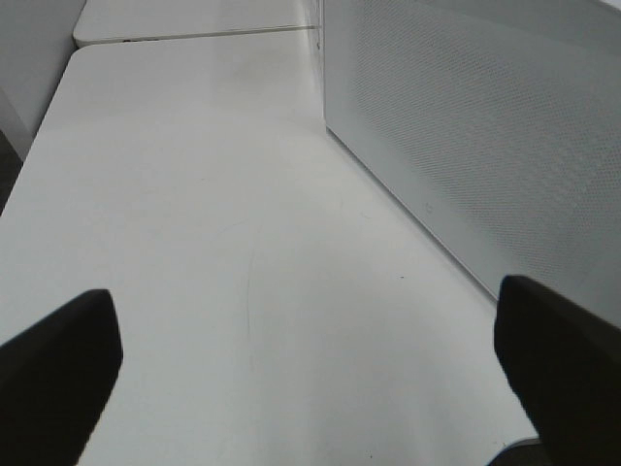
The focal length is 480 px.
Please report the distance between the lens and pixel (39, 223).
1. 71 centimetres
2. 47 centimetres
2. 47 centimetres
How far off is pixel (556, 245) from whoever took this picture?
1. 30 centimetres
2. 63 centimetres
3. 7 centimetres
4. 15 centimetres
1. 30 centimetres
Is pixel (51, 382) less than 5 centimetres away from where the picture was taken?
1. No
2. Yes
1. No
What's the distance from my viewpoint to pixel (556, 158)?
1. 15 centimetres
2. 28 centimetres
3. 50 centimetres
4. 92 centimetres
2. 28 centimetres
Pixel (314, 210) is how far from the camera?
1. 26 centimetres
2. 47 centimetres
2. 47 centimetres
